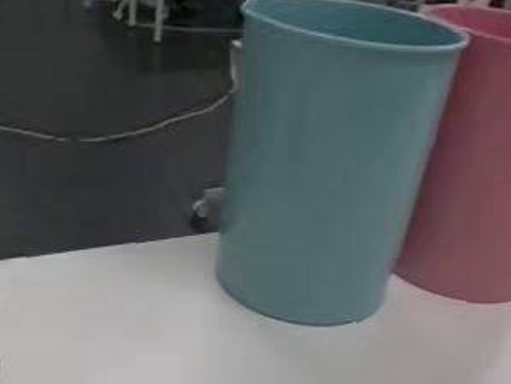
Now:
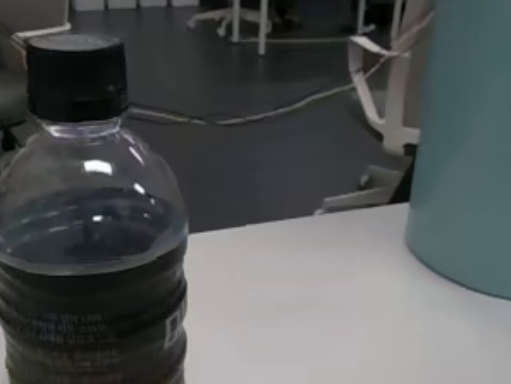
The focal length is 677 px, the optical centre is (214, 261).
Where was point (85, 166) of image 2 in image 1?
out of view
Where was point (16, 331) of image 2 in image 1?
out of view
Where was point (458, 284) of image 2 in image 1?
[252, 306]
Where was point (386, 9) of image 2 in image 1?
hidden
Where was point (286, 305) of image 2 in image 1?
[108, 322]
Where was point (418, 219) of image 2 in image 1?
[225, 251]
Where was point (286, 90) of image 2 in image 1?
[179, 79]
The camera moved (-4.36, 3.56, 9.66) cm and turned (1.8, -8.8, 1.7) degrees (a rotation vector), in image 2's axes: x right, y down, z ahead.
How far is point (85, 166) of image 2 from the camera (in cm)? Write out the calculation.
Match in image 1: out of view, so can't triangulate
Depth by eye ≈ 20.5 cm
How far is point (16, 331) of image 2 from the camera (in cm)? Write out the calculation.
Match in image 1: out of view, so can't triangulate
Depth by eye ≈ 22.7 cm
